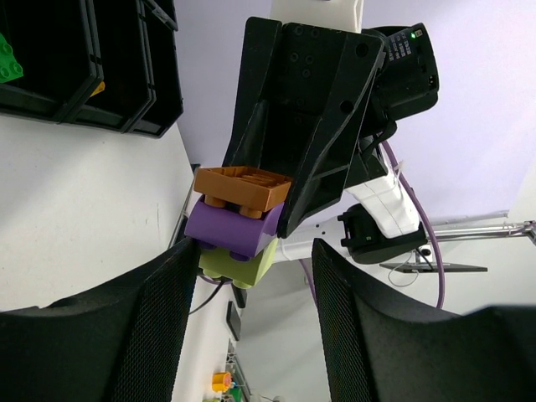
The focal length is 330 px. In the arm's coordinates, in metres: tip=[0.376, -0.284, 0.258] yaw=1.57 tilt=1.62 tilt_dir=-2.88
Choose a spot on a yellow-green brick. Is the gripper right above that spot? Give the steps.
Yellow-green brick: pixel (234, 264)
Spot straight below the gripper: (253, 241)
Offset right in the image ≈ 0.000 m
Offset up in the image ≈ -0.012 m
Image right, in the arm's axes = (cos(yaw), sin(yaw)) = (cos(1.57), sin(1.57)) = (0.001, 1.000)
Image up, in the arm's axes = (-sin(yaw), cos(yaw)) = (-1.000, 0.001)
Move = offset right · image right + offset up · image up = 0.000 · (0.001, 1.000) + (-0.012) · (-1.000, 0.001) = (0.012, 0.000) m
New position = tip + move = (0.376, -0.284) + (0.012, 0.000) = (0.388, -0.284) m
Length of the move = √(0.012² + 0.000²) = 0.012 m
Lined up (within 0.02 m)? 0.012 < 0.02, so yes
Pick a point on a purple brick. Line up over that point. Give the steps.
Purple brick: pixel (228, 228)
Spot straight below the gripper: (253, 241)
Offset right in the image ≈ -0.021 m
Offset up in the image ≈ -0.014 m, after correcting for the viewing angle (in raw pixels, the point is above the landing spot)
Image right, in the arm's axes = (cos(yaw), sin(yaw)) = (cos(1.57), sin(1.57)) = (0.001, 1.000)
Image up, in the arm's axes = (-sin(yaw), cos(yaw)) = (-1.000, 0.001)
Move = offset right · image right + offset up · image up = -0.021 · (0.001, 1.000) + (-0.014) · (-1.000, 0.001) = (0.014, -0.021) m
New position = tip + move = (0.376, -0.284) + (0.014, -0.021) = (0.390, -0.305) m
Length of the move = √(0.014² + (-0.021)²) = 0.025 m
Already lined up (within 0.02 m)? 0.025 ≥ 0.02, so no
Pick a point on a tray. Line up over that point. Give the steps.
Tray: pixel (126, 75)
Spot straight below the gripper: (253, 241)
Offset right in the image ≈ -0.022 m
Offset up in the image ≈ 0.337 m
Image right, in the arm's axes = (cos(yaw), sin(yaw)) = (cos(1.57), sin(1.57)) = (0.001, 1.000)
Image up, in the arm's axes = (-sin(yaw), cos(yaw)) = (-1.000, 0.001)
Move = offset right · image right + offset up · image up = -0.022 · (0.001, 1.000) + 0.337 · (-1.000, 0.001) = (-0.337, -0.022) m
New position = tip + move = (0.376, -0.284) + (-0.337, -0.022) = (0.039, -0.306) m
Length of the move = √((-0.337)² + (-0.022)²) = 0.338 m
Already lined up (within 0.02 m)? 0.338 ≥ 0.02, so no
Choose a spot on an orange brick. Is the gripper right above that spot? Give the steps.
Orange brick: pixel (241, 188)
Spot straight below the gripper: (253, 241)
Offset right in the image ≈ -0.033 m
Offset up in the image ≈ -0.006 m, after correcting for the viewing angle (in raw pixels, the point is above the landing spot)
Image right, in the arm's axes = (cos(yaw), sin(yaw)) = (cos(1.57), sin(1.57)) = (0.001, 1.000)
Image up, in the arm's axes = (-sin(yaw), cos(yaw)) = (-1.000, 0.001)
Move = offset right · image right + offset up · image up = -0.033 · (0.001, 1.000) + (-0.006) · (-1.000, 0.001) = (0.006, -0.033) m
New position = tip + move = (0.376, -0.284) + (0.006, -0.033) = (0.382, -0.317) m
Length of the move = √(0.006² + (-0.033)²) = 0.034 m
Lined up (within 0.02 m)? 0.034 ≥ 0.02, so no
